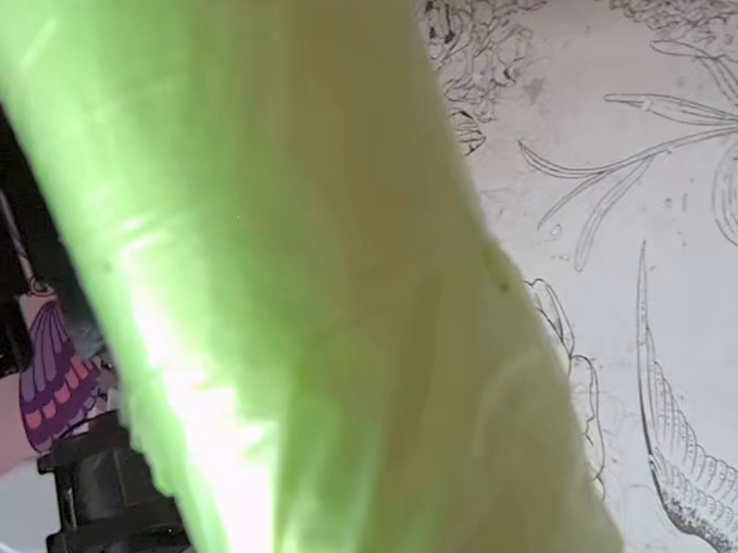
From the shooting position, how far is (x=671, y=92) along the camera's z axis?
33.4cm

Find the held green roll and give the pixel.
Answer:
(250, 246)

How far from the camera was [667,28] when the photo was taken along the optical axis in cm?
33.6

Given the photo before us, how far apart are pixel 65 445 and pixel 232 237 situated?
0.48m

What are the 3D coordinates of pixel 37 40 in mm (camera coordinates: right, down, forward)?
(-29, -20, 68)

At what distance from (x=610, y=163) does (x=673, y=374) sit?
101mm

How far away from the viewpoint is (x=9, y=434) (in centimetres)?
77.0

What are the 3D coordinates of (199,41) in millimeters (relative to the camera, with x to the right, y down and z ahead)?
(-14, -18, 62)

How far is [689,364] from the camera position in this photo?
32.4 cm

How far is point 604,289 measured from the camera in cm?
35.8

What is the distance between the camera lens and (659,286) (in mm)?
337

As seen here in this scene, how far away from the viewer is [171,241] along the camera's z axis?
6.4 centimetres

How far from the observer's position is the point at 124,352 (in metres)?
0.07
